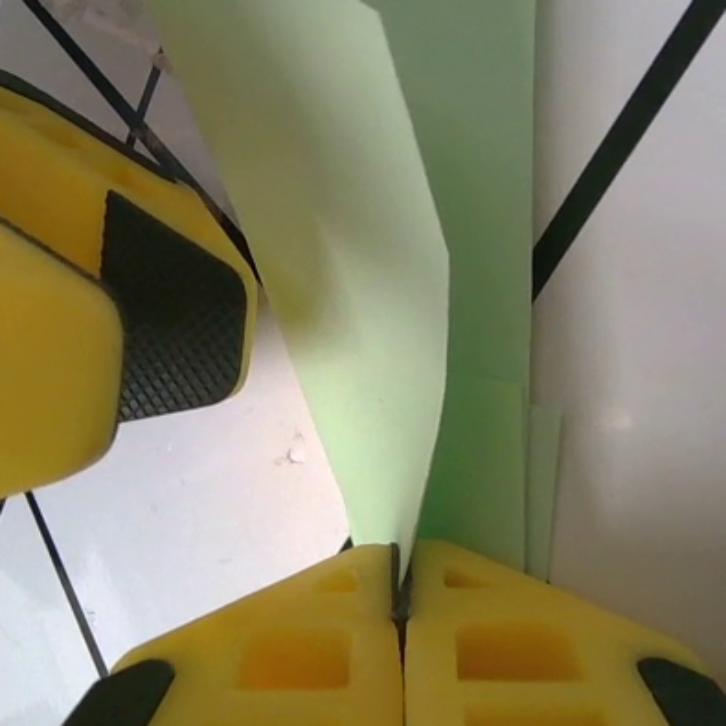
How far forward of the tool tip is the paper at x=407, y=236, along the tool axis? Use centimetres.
The paper at x=407, y=236: 2.5 cm.
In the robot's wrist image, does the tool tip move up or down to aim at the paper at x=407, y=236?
Direction: up.
